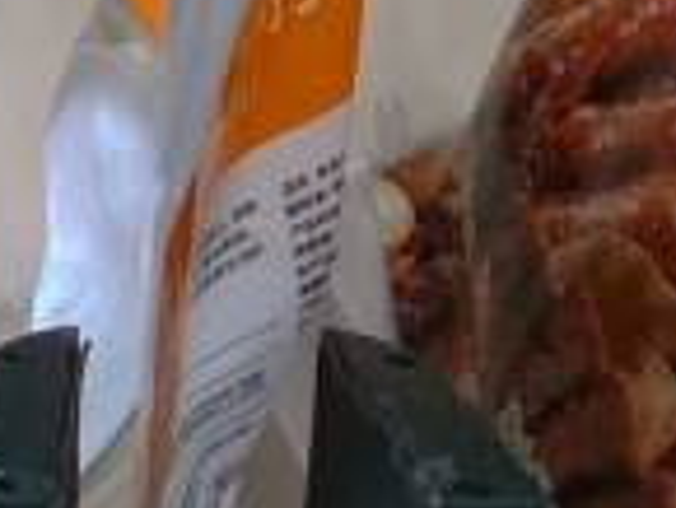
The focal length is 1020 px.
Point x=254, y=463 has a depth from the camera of 0.22 metres.
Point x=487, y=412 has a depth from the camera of 0.19 metres.
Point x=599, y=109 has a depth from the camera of 0.18 metres.
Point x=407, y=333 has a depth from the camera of 0.24 metres.
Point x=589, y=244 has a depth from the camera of 0.17 metres.
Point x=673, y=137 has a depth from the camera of 0.16 metres.
